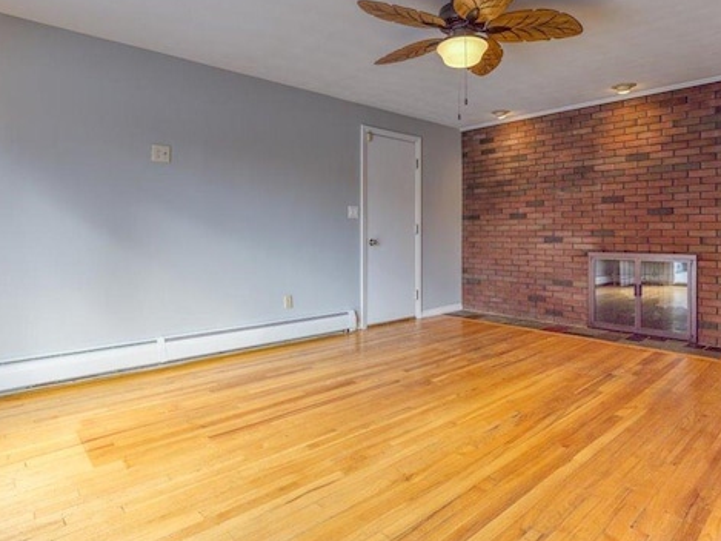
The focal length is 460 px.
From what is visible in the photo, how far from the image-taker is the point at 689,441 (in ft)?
7.29

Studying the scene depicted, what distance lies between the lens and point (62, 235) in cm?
314

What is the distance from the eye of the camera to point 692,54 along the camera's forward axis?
3.21 metres

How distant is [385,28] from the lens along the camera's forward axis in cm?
289

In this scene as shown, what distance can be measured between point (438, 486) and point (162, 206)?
279 cm

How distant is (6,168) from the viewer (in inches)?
115

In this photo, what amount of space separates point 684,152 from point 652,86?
669mm

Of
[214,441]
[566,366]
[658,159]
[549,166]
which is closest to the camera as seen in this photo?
[214,441]

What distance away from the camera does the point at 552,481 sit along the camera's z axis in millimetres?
1913

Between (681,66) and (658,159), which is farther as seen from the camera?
(658,159)

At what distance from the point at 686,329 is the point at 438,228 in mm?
2744

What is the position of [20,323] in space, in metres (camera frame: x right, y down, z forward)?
(-2.15, 0.32, 3.04)

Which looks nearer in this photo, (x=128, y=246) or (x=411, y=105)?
(x=128, y=246)

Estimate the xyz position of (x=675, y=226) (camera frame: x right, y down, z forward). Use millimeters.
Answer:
(2914, -412, 4093)

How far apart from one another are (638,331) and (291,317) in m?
3.36

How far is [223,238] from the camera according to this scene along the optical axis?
3.85 metres

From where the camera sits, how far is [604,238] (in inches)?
181

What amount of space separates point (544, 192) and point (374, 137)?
2026 mm

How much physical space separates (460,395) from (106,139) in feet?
9.78

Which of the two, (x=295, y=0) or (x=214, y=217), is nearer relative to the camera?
(x=295, y=0)

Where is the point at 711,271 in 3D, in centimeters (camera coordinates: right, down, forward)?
(308, 0, 390)

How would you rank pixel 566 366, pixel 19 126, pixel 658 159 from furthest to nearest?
pixel 658 159
pixel 566 366
pixel 19 126

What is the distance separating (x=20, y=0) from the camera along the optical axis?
267 centimetres
